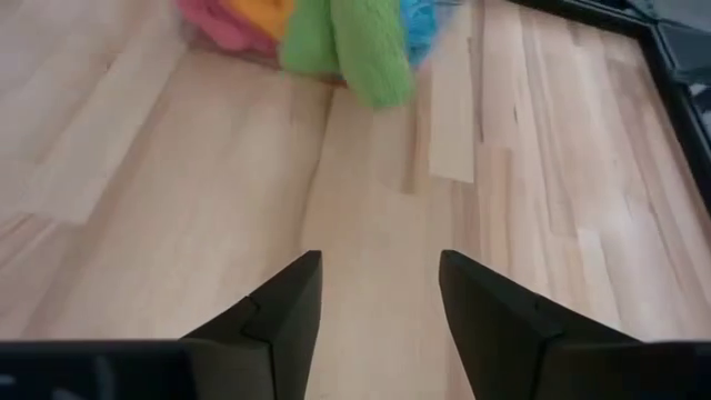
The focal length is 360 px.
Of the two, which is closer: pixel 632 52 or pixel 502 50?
pixel 502 50

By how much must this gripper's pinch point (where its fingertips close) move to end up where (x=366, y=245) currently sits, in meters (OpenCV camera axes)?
(0.000, 0.012, 0.156)

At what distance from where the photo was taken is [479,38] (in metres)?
0.418

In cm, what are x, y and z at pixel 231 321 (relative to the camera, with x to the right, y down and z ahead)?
(-2.1, 2.1, 6.4)

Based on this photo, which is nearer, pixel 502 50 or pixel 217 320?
pixel 217 320

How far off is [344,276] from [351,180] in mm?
79

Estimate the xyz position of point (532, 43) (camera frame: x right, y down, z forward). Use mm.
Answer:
(219, -192, 434)

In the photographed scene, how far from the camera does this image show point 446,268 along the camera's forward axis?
4.05 inches

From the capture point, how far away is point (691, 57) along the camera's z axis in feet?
1.444

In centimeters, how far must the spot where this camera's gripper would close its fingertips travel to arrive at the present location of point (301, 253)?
15.1

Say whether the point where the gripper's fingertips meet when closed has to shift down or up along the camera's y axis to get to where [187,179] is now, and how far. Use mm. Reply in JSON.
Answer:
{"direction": "up", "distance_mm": 35}

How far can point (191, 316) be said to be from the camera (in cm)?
21.9

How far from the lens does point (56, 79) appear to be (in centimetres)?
27.9

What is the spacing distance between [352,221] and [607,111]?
333mm

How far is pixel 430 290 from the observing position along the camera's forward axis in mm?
258

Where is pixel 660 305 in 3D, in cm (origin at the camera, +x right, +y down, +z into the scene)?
(25.1, 8.3, 29.1)

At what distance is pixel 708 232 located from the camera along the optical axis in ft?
1.119

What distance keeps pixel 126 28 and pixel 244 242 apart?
0.768 ft

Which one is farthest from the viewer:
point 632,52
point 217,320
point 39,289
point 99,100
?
point 632,52

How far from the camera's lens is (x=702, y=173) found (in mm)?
368

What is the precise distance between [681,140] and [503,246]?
0.286m

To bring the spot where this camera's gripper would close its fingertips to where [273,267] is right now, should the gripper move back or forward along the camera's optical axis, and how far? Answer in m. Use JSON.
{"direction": "forward", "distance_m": 0.134}

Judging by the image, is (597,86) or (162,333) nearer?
(162,333)

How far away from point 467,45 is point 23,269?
17.20 inches

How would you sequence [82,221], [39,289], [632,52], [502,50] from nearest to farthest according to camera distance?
[39,289], [82,221], [502,50], [632,52]

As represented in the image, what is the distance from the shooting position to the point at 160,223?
242 mm

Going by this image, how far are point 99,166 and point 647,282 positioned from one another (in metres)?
0.438
